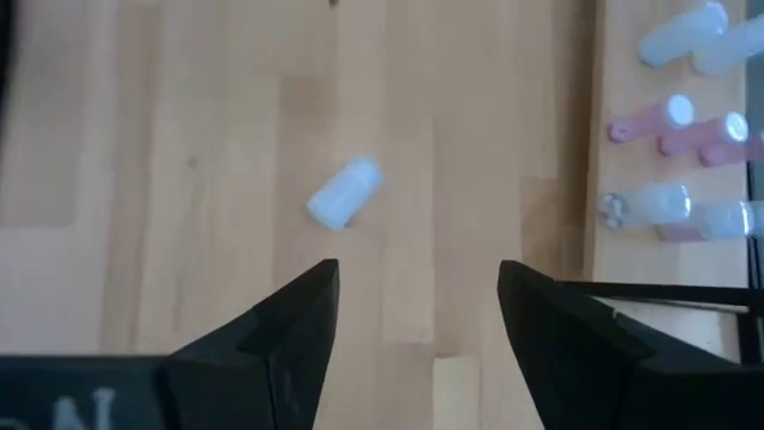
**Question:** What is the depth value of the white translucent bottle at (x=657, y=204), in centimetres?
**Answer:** about 30.6 centimetres

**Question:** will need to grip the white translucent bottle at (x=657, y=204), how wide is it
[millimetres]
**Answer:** about 31 millimetres

